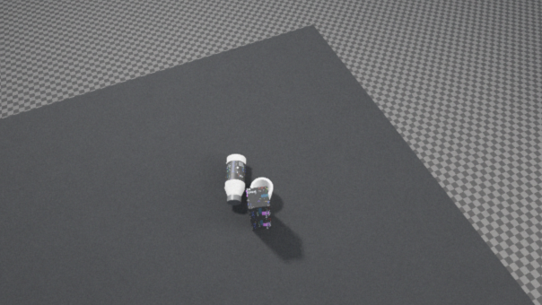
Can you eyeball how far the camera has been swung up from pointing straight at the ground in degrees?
33 degrees
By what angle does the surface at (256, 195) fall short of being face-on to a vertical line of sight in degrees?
0 degrees
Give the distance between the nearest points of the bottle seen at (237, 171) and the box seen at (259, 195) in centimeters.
2.5 cm
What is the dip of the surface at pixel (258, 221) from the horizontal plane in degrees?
90 degrees
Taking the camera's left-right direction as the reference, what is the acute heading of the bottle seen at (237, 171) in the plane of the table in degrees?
90 degrees
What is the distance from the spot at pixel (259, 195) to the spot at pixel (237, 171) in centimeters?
13.1 cm
